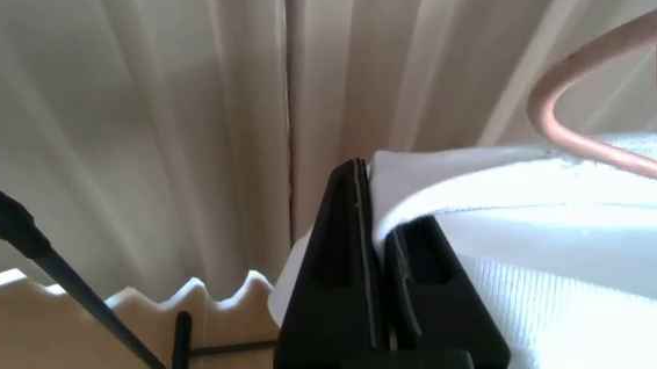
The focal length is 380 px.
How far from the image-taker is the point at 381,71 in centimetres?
59.8

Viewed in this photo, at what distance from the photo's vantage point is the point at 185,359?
1.028m

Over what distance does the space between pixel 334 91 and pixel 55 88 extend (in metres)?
0.419

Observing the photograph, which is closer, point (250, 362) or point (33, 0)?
point (33, 0)

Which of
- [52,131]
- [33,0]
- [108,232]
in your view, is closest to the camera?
[33,0]

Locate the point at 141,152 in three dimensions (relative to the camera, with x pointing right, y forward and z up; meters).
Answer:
(-0.342, 0.696, 0.059)

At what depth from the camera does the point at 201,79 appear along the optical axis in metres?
0.594

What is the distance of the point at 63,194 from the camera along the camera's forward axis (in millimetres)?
735

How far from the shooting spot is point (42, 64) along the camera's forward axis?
0.533m

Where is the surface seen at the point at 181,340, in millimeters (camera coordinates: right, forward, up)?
(-408, 1050, -435)

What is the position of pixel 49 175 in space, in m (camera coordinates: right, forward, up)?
(-0.506, 0.692, 0.016)

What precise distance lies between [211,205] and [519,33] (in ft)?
2.202

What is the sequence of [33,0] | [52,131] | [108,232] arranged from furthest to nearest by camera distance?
[108,232], [52,131], [33,0]

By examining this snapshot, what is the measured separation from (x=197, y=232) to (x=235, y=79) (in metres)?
0.451

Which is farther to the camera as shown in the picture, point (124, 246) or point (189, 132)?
point (124, 246)

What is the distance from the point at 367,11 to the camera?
1.711 feet

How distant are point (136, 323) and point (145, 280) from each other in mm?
139

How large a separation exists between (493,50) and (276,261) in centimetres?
72.1

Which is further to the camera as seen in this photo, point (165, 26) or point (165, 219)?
point (165, 219)

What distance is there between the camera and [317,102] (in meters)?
0.635

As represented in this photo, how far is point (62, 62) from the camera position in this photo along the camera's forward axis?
0.538 metres

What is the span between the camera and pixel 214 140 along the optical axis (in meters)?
0.694

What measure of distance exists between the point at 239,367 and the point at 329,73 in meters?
0.844
